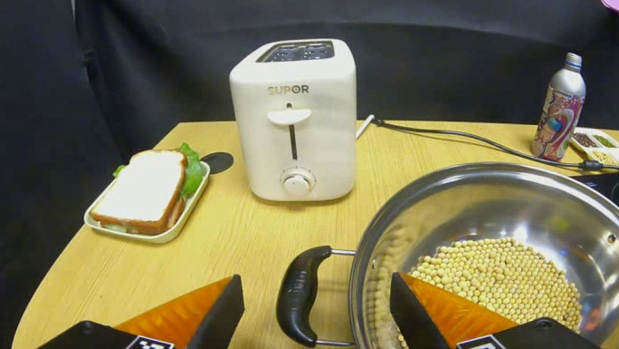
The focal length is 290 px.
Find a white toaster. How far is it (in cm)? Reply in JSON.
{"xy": [294, 79], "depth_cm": 22.2}
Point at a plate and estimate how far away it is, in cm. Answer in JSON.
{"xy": [169, 233], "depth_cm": 23.8}
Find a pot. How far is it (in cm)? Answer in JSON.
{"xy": [488, 198], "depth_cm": 23.1}
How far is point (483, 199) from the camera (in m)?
0.232
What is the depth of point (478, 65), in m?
0.516
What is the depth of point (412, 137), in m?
0.422
